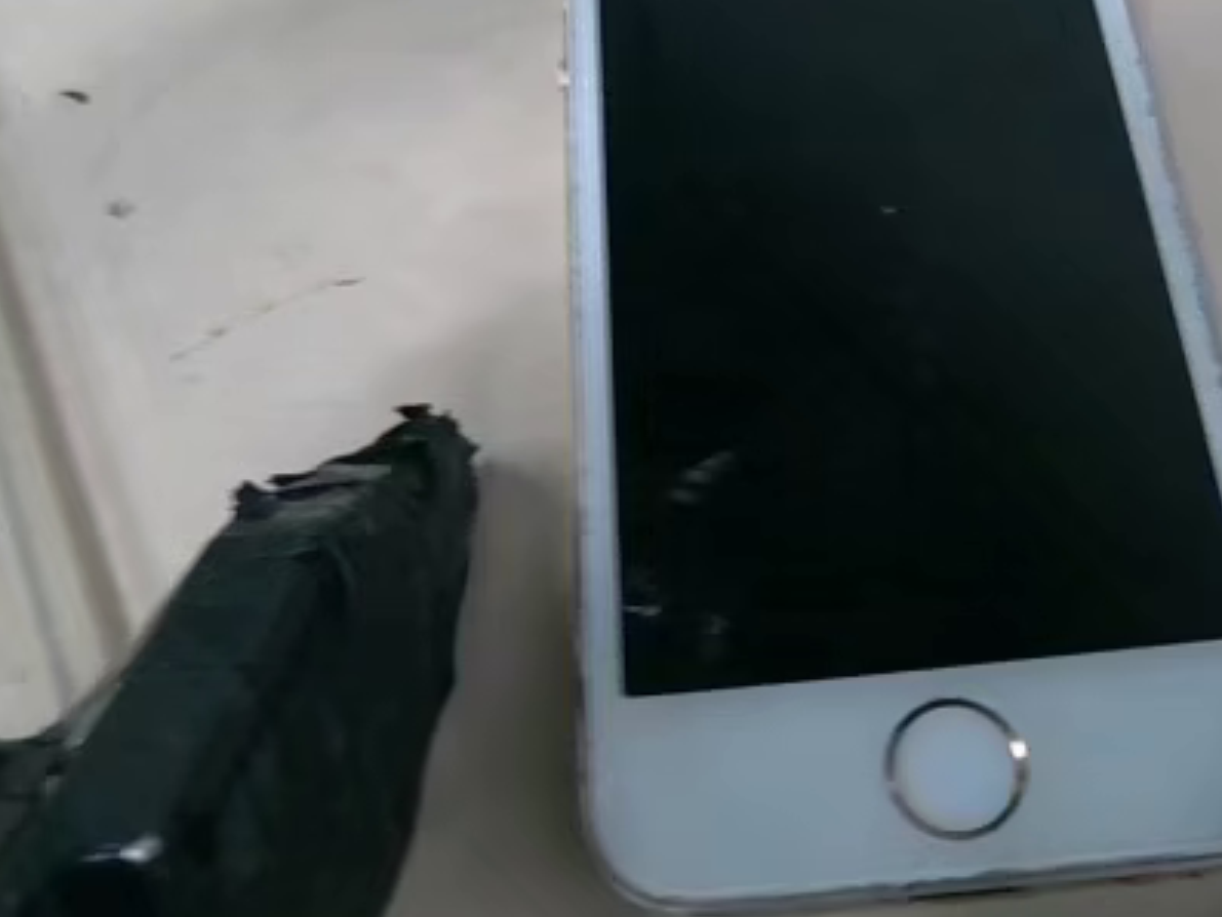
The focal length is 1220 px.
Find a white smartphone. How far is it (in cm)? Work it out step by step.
Pixel: (897, 300)
Edge pixels: (573, 351), (1202, 294)
Size in pixels = √((1202 - 573)² + (351 - 294)²) = 632 px
Physical size ≈ 5.3 cm
Distance from the camera = focal length × physical size / size in pixels = 1220 × 5.3 / 632 = 10.2 cm
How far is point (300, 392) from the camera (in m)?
0.110
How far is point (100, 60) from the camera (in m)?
0.129
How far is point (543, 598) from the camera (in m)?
0.100
